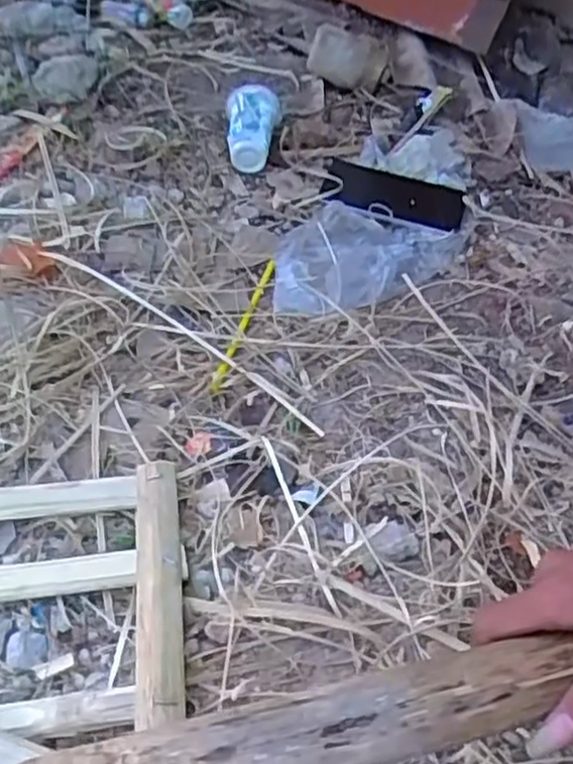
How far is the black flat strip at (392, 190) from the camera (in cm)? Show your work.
Edges: (324, 179), (463, 215)
Actual span ≈ 16.6 cm
Span in pixels = √((463 - 324)² + (215 - 179)²) = 144 px
Focal length ≈ 710 px
Depth = focal length · actual span / span in pixels = 710 · 16.6 / 144 = 81.8 cm
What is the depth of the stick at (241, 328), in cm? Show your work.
Edges: (272, 259), (211, 393)
Actual span ≈ 13.9 cm
Span in pixels = √((272 - 211)² + (393 - 259)²) = 147 px
Depth = focal length · actual span / span in pixels = 710 · 13.9 / 147 = 67.1 cm
